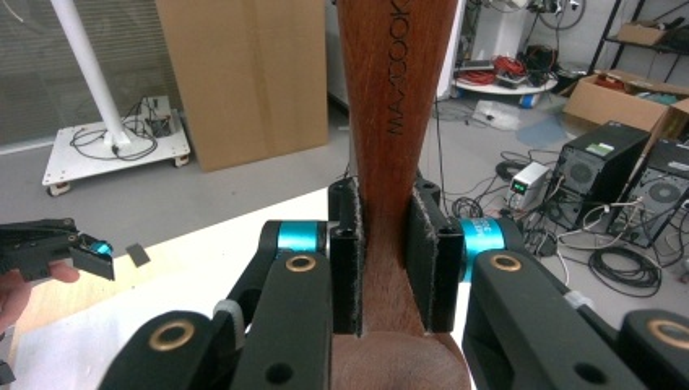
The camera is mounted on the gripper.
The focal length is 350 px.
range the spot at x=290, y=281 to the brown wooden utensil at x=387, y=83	4.2 cm
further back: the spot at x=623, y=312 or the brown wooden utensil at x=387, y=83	the spot at x=623, y=312
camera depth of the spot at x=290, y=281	6.1 cm
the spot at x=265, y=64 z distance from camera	170.2 cm
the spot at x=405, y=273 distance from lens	10.0 cm
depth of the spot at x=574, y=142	139.4 cm
